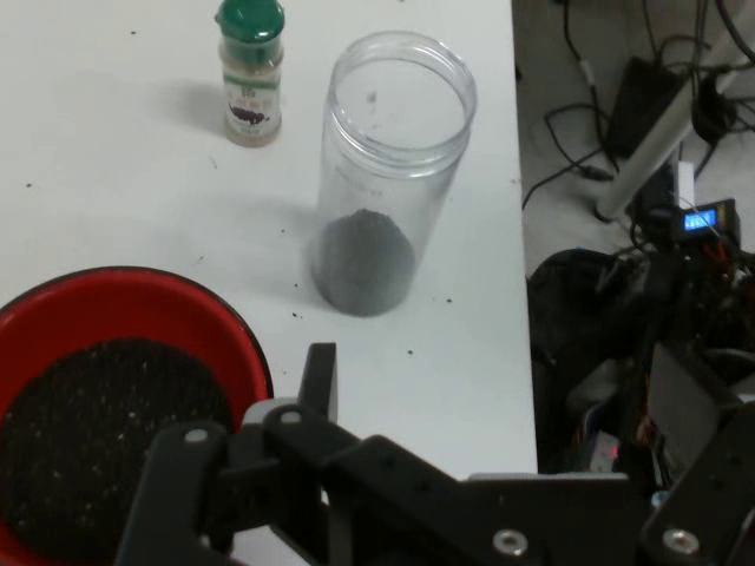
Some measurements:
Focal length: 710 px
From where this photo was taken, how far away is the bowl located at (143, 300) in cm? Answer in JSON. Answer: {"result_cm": 38.3}
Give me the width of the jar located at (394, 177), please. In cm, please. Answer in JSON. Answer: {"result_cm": 6.0}
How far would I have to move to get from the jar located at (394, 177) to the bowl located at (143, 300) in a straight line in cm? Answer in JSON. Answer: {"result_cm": 16.3}
